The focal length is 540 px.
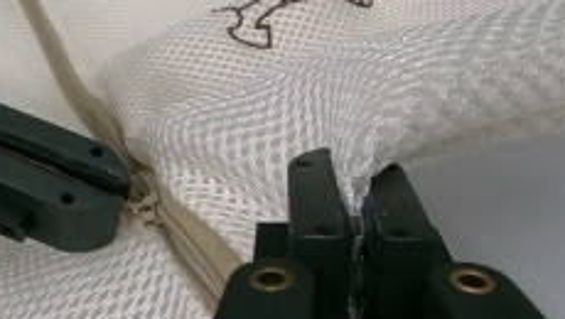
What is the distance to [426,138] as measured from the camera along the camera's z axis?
12.4 centimetres

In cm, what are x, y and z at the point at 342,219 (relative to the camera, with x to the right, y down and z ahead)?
(1.0, 1.0, 8.6)

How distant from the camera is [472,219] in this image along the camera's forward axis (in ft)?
0.66

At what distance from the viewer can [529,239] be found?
192mm

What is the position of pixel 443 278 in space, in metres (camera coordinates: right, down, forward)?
(0.022, 0.016, 0.072)

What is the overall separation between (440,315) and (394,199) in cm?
2.9

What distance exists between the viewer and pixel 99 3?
1.044ft

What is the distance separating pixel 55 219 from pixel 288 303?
0.07 metres

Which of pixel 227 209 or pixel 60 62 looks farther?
pixel 60 62

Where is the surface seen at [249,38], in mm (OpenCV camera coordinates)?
(-15, -54, 241)

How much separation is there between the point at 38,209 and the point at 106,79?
0.511 feet

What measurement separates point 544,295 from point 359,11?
0.481ft

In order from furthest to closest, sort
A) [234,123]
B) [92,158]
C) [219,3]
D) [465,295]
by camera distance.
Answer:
1. [219,3]
2. [234,123]
3. [92,158]
4. [465,295]

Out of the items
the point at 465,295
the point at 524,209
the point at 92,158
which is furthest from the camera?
the point at 524,209

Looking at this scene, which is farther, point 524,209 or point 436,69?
point 524,209

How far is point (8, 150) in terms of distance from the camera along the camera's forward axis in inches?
5.29

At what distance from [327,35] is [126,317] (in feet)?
0.52

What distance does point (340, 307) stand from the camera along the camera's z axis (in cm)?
8.2

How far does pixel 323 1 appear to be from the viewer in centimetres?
25.0

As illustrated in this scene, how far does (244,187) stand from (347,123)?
3.5 cm

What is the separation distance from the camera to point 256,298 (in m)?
0.07

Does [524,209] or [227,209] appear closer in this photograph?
[227,209]

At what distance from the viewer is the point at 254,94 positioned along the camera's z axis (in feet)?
0.54
